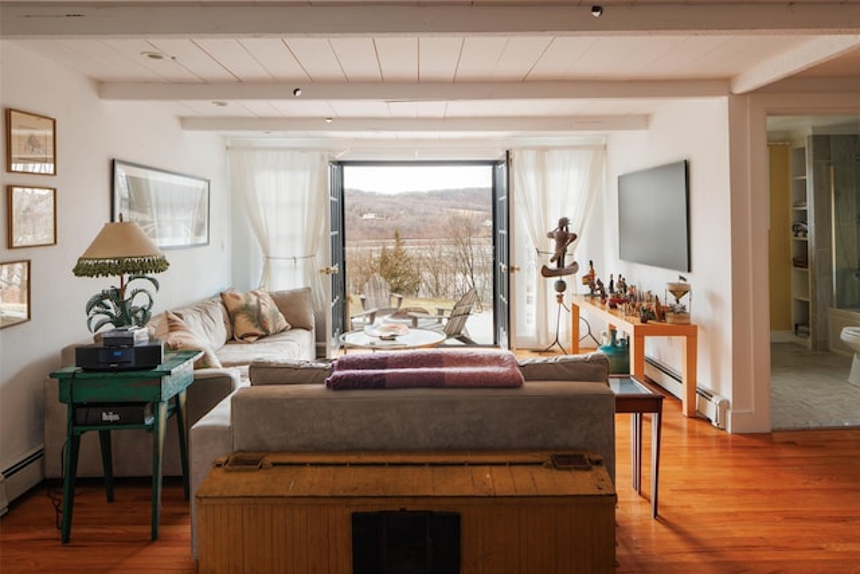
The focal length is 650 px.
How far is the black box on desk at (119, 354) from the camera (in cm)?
294.3
